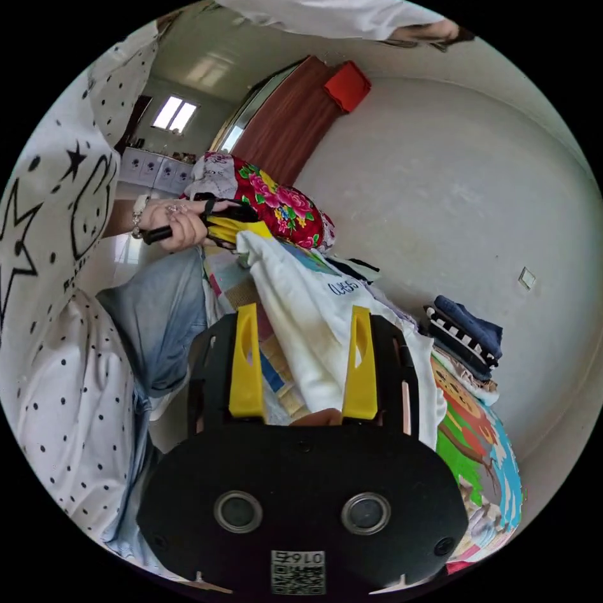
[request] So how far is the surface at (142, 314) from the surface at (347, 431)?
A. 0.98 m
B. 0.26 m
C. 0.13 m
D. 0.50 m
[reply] D.
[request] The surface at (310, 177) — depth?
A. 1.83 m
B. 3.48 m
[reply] A.
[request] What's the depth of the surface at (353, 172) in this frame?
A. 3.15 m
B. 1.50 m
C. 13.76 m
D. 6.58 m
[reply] B.
